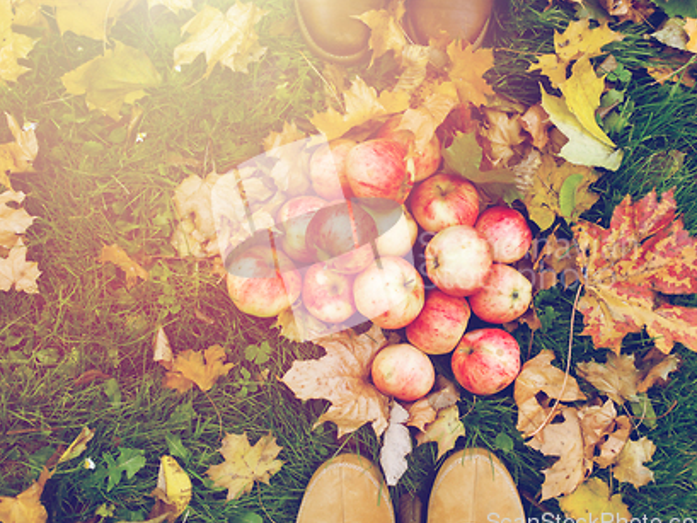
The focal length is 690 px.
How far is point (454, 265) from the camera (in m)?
0.684
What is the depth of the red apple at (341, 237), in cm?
66.5
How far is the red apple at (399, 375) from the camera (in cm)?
71.6
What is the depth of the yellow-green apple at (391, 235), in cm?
68.6
